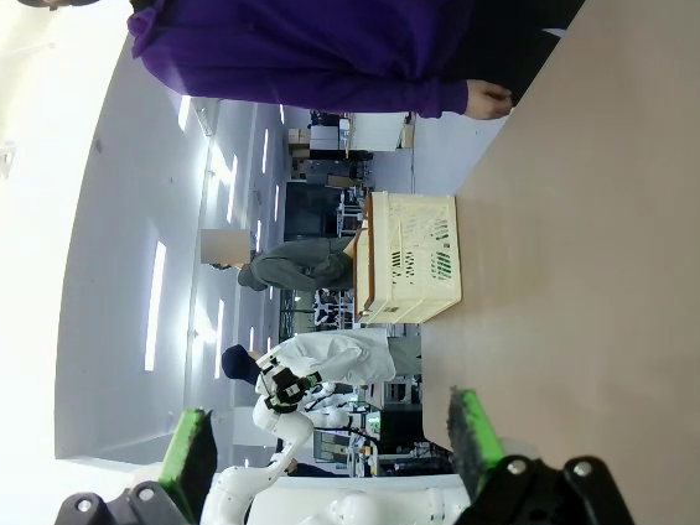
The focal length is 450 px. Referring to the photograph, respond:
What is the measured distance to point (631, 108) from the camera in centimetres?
38.8

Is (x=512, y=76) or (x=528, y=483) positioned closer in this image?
(x=528, y=483)

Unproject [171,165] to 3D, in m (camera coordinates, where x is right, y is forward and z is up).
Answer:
(-1.417, 3.352, 0.789)

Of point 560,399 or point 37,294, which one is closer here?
point 560,399

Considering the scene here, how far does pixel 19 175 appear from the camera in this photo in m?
2.05

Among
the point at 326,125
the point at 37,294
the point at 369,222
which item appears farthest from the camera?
the point at 326,125

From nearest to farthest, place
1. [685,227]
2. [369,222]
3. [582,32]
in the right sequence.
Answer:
[685,227] → [582,32] → [369,222]

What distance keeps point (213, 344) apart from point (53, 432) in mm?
2515

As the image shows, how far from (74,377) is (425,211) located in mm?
2075

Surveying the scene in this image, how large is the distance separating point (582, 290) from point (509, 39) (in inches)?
21.29

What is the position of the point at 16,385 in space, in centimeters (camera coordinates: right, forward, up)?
(-169.1, 177.7, -60.5)

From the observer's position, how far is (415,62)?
0.75 metres

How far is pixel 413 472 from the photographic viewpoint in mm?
2665

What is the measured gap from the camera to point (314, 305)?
17.152ft

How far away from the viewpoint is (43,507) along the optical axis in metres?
1.59

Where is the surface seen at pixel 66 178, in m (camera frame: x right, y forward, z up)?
(-1.548, 2.102, 0.479)

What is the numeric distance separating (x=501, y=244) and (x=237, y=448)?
4.12m

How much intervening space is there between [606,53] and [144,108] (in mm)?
3108

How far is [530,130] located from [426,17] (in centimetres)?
26.2

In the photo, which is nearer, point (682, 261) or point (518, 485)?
point (518, 485)

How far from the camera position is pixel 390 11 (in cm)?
68.0

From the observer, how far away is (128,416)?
2.57 m

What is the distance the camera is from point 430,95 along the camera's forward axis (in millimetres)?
790
